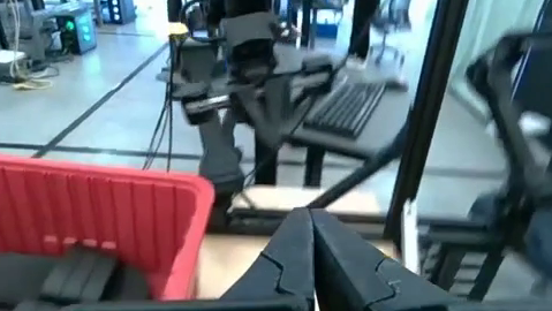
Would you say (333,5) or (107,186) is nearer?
(107,186)

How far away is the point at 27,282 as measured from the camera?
22.65 inches

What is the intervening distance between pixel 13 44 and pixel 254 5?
533.3 cm

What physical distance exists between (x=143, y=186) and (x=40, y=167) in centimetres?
15.9

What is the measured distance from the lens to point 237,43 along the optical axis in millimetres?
427

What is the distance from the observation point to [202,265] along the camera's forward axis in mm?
699

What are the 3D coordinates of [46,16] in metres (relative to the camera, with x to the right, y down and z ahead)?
(-2.965, -1.795, 4.774)

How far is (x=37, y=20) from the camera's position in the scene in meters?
4.603

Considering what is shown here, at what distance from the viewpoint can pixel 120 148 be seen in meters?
2.964

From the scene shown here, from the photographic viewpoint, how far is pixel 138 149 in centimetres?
298.2

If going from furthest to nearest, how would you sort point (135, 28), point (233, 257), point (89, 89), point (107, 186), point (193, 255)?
point (135, 28) > point (89, 89) > point (233, 257) > point (107, 186) > point (193, 255)

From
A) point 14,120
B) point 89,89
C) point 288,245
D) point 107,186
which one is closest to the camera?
point 288,245

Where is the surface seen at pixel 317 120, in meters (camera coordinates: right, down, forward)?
(0.121, -0.103, 1.097)

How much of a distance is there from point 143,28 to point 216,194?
6210 millimetres

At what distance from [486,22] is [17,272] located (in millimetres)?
4740

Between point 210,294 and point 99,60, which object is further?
point 99,60

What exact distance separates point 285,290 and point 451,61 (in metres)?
0.637

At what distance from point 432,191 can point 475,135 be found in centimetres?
132.1

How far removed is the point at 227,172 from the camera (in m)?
0.700

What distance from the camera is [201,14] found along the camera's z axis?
0.509 m

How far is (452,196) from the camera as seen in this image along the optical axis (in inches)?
108.56

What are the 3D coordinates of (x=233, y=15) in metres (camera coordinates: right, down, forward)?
(-0.052, -0.170, 0.453)

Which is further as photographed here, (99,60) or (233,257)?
(99,60)
